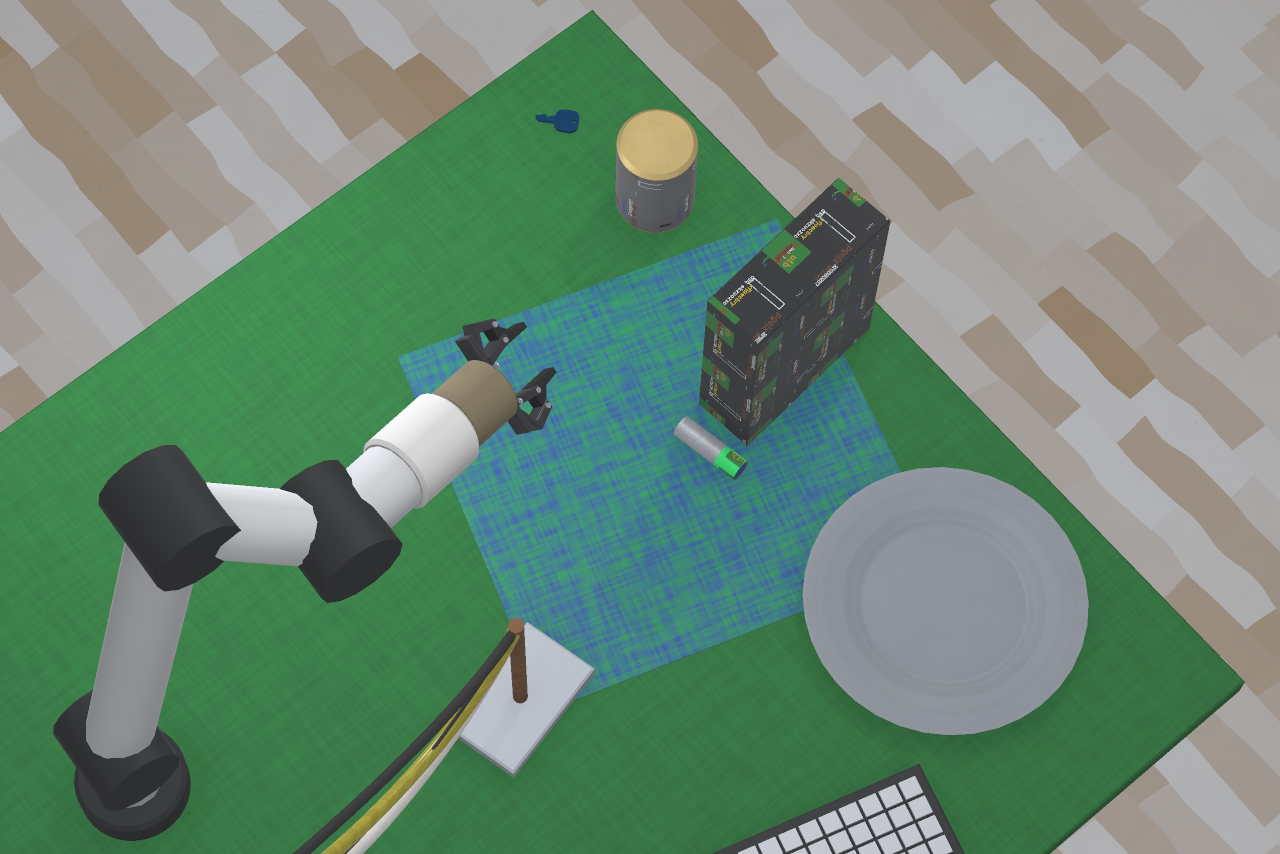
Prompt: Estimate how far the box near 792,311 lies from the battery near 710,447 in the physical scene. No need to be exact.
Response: Looks like 0.2 metres.

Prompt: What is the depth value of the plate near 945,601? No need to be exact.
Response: That's 2.7 metres.

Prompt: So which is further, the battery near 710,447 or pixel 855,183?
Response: Probably pixel 855,183.

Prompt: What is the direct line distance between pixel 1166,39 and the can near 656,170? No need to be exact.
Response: About 1.4 metres.

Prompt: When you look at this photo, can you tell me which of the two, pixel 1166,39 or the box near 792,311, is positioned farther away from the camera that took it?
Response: Pixel 1166,39 is the farther one.

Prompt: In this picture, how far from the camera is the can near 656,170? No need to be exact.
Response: It's 2.7 metres away.

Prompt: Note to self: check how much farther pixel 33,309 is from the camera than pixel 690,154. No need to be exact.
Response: About 1.0 metres.

